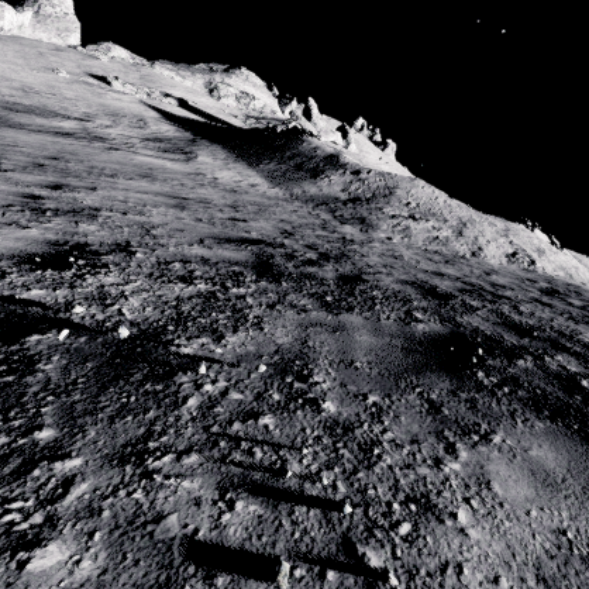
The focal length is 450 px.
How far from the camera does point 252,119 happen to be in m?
43.0

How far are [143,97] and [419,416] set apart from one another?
37.8m

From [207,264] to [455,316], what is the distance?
2.58 meters

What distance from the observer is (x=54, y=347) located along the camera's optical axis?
2268 millimetres

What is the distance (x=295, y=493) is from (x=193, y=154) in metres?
21.8

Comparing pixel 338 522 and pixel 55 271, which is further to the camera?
pixel 55 271

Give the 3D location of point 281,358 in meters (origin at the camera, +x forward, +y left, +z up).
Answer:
(2.62, 0.07, -0.36)

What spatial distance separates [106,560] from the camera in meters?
1.17

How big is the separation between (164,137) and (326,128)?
14.1m

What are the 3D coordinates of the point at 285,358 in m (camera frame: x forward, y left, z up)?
(2.63, 0.05, -0.36)

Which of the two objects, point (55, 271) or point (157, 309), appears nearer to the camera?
point (157, 309)

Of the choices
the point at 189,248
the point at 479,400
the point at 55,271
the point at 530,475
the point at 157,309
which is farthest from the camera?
the point at 189,248

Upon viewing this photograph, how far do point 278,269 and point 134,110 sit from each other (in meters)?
29.4

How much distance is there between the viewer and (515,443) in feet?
6.77

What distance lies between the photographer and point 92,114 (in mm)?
24845

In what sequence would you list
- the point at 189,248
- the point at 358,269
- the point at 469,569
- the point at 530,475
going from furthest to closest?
the point at 358,269 → the point at 189,248 → the point at 530,475 → the point at 469,569

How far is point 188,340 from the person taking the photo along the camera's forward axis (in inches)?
105

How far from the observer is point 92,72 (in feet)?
115

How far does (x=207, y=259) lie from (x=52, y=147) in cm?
1015

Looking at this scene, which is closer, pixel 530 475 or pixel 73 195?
pixel 530 475

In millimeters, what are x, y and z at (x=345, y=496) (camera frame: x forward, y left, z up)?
(1526, -173, -654)

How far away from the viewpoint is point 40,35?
4105cm

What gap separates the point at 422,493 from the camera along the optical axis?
1.60 m
